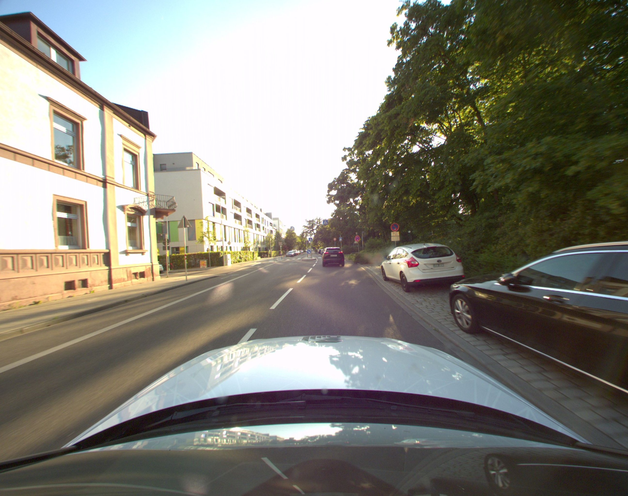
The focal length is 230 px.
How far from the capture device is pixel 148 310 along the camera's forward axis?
7.03 metres

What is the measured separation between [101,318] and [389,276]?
365 inches

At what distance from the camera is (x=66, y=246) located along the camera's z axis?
32.6 feet

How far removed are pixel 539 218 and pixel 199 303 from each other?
33.2 ft

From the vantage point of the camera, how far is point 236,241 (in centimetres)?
4853

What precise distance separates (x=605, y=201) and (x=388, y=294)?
4.90 m

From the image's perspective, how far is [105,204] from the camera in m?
11.8

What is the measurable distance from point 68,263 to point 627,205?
1638cm

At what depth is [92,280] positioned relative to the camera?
1068 centimetres

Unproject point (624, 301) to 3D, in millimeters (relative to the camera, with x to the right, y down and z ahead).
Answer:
(2454, 437, 1881)

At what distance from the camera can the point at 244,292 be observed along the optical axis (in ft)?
28.0

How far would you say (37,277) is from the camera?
8596 millimetres

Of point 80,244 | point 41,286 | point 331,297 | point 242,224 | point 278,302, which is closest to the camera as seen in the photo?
point 278,302

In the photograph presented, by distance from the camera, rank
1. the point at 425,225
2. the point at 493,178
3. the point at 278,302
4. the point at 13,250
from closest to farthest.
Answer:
the point at 493,178
the point at 278,302
the point at 13,250
the point at 425,225

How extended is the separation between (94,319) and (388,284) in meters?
9.14

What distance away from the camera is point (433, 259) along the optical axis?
6895 mm

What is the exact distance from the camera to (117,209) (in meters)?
12.4

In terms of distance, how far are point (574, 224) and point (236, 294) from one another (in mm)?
9230

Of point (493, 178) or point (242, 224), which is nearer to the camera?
point (493, 178)

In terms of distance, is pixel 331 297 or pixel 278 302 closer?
pixel 278 302

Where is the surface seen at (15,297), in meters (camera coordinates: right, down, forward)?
(-10.18, 1.68, 7.89)

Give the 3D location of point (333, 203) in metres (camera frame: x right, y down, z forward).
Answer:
(1.70, -4.88, 27.10)

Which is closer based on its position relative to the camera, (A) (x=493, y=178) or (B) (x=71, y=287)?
(A) (x=493, y=178)
